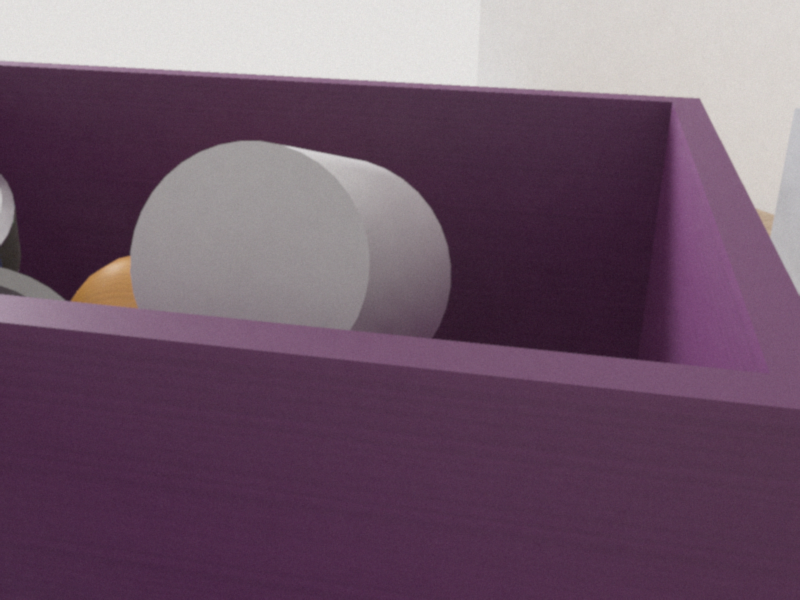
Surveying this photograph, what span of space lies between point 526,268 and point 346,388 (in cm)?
25.9

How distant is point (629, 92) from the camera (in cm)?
442.8

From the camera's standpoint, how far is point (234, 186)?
22.5 centimetres

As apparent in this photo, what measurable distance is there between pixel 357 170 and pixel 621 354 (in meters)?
0.20

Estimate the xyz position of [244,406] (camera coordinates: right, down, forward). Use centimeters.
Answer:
(-2.8, 1.9, 16.5)

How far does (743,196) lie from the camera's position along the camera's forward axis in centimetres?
25.0

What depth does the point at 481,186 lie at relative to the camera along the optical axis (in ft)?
1.30

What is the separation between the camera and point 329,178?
8.74 inches

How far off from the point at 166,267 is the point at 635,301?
240 mm

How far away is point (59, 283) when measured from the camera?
0.46 meters

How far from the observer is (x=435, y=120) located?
390mm

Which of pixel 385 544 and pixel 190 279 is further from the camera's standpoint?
pixel 190 279

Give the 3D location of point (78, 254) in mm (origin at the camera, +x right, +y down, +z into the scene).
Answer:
(-158, -22, 452)

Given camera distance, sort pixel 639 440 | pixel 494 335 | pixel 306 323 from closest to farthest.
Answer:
pixel 639 440
pixel 306 323
pixel 494 335

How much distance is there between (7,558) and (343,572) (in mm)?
73

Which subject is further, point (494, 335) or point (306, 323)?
point (494, 335)

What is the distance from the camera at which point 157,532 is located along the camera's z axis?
18.1cm

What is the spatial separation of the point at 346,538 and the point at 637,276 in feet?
0.85

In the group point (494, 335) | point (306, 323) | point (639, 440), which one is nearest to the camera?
point (639, 440)

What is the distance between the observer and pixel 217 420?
0.17m

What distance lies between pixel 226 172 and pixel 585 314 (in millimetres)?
228

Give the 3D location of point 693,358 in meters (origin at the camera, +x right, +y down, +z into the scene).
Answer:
(0.078, 0.016, 0.244)

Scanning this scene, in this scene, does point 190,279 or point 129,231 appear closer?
point 190,279
